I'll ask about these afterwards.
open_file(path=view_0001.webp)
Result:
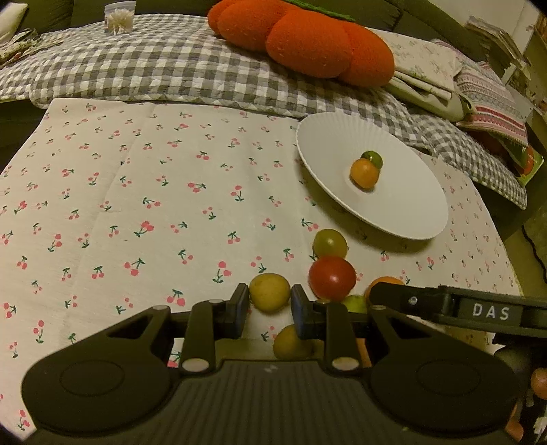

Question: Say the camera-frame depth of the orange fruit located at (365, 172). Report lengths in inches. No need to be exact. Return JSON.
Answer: {"result_in": 11}

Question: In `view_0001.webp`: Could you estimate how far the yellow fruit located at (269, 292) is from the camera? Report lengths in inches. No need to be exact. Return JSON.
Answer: {"result_in": 6}

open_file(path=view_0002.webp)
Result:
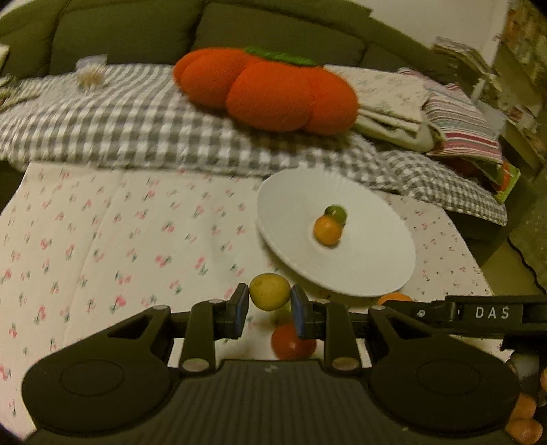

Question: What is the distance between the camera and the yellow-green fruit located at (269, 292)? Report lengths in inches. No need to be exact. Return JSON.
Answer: {"result_in": 6}

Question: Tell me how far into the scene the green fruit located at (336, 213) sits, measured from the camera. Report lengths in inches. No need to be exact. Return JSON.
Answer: {"result_in": 13}

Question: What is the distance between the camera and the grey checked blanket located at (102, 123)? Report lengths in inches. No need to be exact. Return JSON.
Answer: {"result_in": 12}

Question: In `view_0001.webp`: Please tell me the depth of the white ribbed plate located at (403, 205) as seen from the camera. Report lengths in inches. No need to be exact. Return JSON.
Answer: {"result_in": 11}

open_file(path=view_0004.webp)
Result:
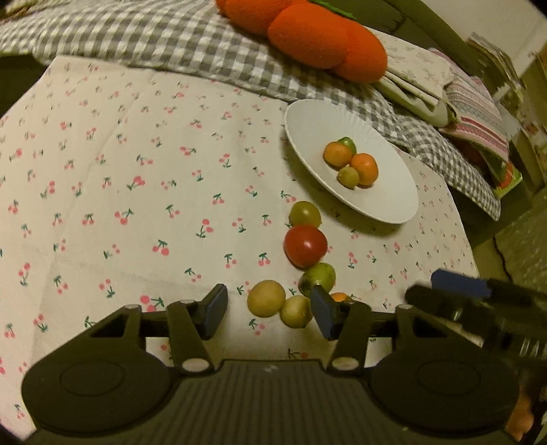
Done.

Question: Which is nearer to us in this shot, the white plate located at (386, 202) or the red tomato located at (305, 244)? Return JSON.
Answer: {"result": "red tomato"}

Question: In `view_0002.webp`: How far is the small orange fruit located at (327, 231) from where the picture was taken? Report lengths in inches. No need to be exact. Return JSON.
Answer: {"result_in": 12}

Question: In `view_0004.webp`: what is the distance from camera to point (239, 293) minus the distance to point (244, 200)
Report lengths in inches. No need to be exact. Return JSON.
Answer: {"result_in": -2}

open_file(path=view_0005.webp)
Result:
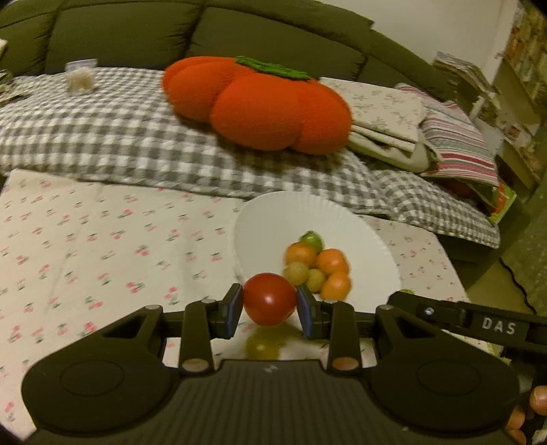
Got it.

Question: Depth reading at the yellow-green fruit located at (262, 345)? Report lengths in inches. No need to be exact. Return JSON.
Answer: {"result_in": 8}

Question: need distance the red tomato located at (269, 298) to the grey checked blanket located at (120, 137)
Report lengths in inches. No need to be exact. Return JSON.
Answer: {"result_in": 13}

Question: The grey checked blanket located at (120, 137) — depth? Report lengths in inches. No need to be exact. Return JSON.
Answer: {"result_in": 12}

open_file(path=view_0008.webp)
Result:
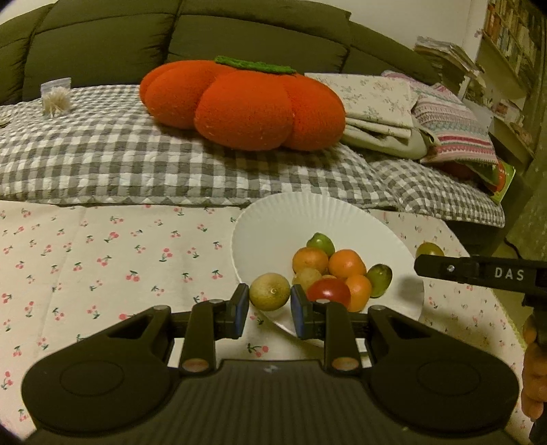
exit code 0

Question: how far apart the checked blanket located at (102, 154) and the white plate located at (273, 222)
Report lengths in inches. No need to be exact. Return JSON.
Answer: {"result_in": 10}

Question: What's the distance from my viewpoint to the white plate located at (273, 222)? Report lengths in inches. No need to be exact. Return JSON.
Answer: {"result_in": 11}

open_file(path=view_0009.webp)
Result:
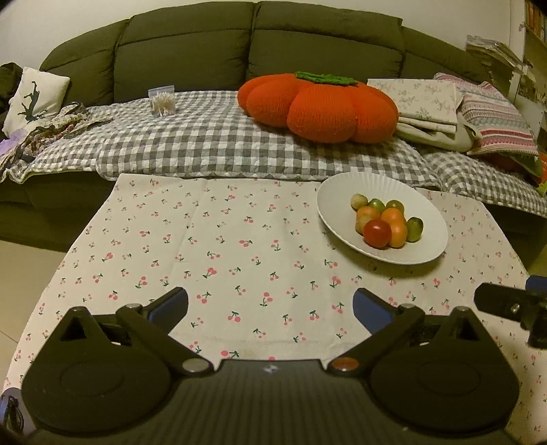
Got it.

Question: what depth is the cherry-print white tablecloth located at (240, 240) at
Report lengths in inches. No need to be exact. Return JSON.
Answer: {"result_in": 14}

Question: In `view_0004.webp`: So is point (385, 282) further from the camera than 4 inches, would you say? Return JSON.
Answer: {"result": true}

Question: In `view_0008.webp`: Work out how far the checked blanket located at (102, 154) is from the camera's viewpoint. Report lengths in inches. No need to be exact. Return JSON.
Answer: {"result_in": 11}

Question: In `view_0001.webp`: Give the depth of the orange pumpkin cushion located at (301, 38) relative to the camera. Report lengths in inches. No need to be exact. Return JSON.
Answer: {"result_in": 11}

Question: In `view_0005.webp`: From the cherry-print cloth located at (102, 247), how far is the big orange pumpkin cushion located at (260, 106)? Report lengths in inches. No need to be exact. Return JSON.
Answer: {"result_in": 10}

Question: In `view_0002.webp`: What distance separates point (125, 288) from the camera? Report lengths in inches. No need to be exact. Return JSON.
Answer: {"result_in": 8}

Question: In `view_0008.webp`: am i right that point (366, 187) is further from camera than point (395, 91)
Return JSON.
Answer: {"result": false}

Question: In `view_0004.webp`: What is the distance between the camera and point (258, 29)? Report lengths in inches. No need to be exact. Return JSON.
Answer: {"result_in": 12}

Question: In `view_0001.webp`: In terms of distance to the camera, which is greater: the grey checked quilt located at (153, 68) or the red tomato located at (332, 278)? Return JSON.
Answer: {"result": "grey checked quilt"}

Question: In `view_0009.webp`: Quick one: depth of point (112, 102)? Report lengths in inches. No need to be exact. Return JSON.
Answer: {"result_in": 33}

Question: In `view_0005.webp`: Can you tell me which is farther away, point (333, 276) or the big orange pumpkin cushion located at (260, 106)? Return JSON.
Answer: {"result": "big orange pumpkin cushion located at (260, 106)"}

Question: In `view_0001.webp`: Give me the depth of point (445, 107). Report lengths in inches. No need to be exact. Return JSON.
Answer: {"result_in": 19}

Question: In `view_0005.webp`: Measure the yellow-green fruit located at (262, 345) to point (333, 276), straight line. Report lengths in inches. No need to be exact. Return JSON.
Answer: {"result_in": 4}

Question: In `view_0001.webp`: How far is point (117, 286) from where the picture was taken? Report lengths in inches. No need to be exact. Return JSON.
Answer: {"result_in": 6}

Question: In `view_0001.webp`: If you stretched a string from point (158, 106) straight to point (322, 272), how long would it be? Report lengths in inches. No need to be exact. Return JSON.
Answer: {"result_in": 12}

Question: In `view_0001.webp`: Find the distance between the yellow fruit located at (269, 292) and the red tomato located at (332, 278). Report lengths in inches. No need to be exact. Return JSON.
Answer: {"result_in": 2}

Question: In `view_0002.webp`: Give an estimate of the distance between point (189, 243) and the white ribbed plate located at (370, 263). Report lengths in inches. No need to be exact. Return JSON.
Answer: {"result_in": 8}

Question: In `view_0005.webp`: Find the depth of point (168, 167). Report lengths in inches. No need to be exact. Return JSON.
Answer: {"result_in": 13}

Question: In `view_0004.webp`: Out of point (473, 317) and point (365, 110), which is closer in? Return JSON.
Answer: {"result": "point (473, 317)"}

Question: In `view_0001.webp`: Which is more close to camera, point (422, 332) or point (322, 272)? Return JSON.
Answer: {"result": "point (422, 332)"}

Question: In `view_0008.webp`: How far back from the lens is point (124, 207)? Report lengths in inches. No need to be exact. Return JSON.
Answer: {"result_in": 11}

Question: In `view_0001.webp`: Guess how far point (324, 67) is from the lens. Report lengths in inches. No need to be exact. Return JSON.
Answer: {"result_in": 12}

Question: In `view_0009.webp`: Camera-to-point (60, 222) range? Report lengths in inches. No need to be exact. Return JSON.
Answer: {"result_in": 22}

